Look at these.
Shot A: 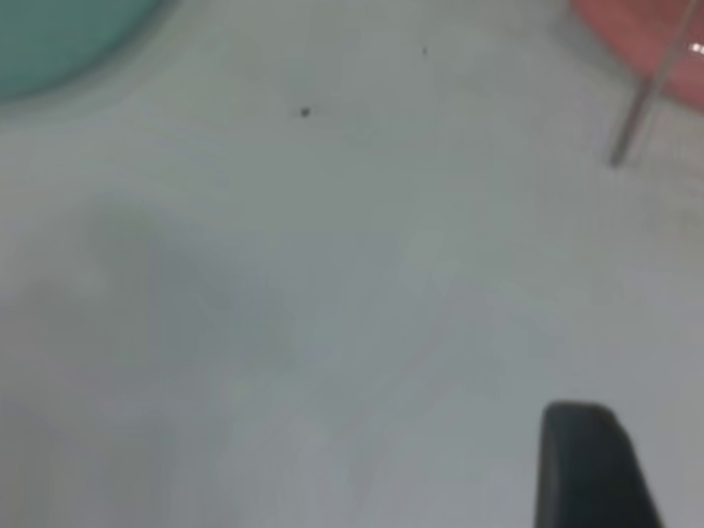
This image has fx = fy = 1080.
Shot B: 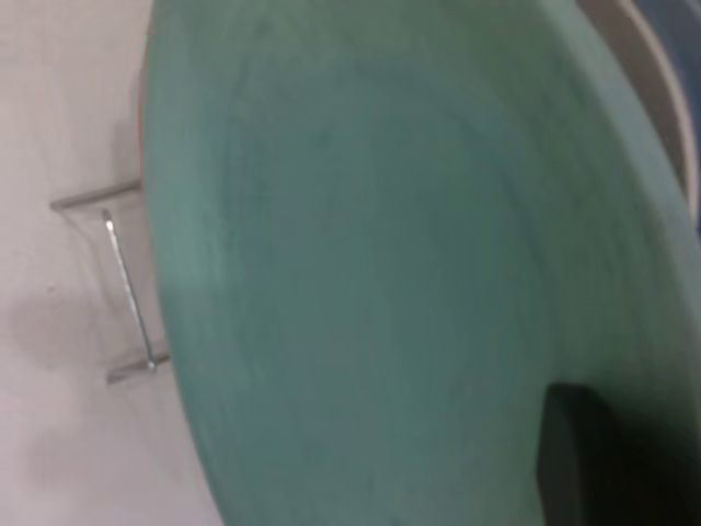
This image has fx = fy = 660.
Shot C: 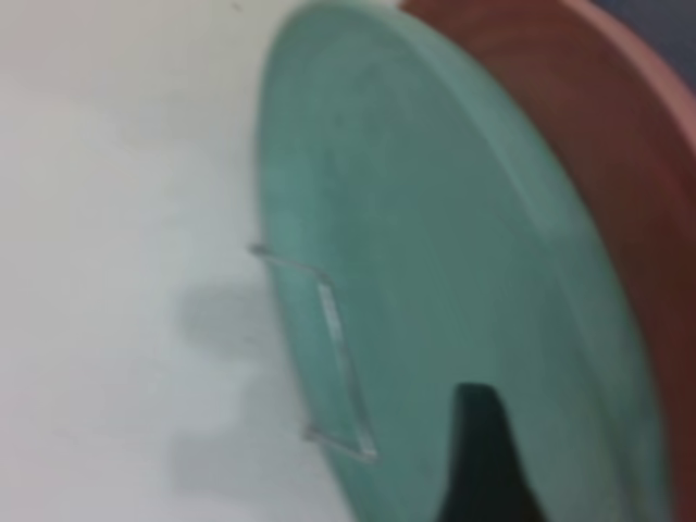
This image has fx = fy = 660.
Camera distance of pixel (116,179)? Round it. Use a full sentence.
Pixel (116,179) has a depth from the camera of 0.29 m.
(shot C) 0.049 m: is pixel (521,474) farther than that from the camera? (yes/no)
Yes.
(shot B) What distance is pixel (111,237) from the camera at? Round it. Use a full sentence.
Relative to the camera, pixel (111,237) sits at a depth of 0.33 m.
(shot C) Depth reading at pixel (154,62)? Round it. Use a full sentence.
The picture puts pixel (154,62) at a depth of 0.29 m.
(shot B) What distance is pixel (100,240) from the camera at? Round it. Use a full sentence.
Pixel (100,240) lies at roughly 0.33 m from the camera.
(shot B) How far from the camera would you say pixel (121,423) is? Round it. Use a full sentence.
The distance from the camera to pixel (121,423) is 0.33 m.
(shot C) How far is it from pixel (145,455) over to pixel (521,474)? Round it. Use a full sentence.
The real-world distance between pixel (145,455) and pixel (521,474) is approximately 0.23 m.
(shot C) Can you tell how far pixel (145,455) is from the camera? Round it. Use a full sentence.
The camera sees pixel (145,455) at a depth of 0.29 m.
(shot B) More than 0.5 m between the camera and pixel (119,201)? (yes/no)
No.
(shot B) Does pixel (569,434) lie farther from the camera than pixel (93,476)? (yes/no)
No.
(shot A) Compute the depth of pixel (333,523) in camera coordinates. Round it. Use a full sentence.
Pixel (333,523) lies at roughly 0.45 m from the camera.
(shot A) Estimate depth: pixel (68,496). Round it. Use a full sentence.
The camera sees pixel (68,496) at a depth of 0.46 m.
